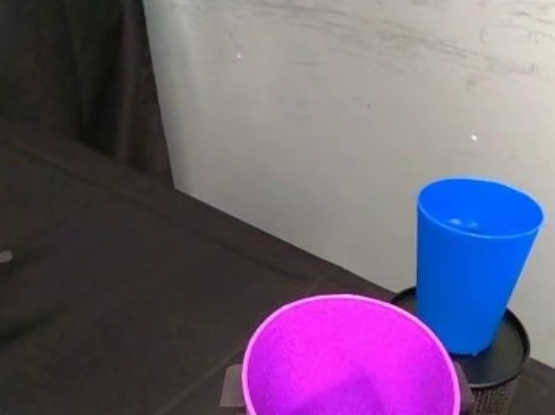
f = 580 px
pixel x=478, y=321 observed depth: 295 millimeters.
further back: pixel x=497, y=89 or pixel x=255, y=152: Pixel x=255, y=152.
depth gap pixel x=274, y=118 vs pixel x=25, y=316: 458 millimeters.
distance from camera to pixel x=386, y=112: 787 millimeters.
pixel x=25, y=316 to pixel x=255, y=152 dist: 574 millimeters.
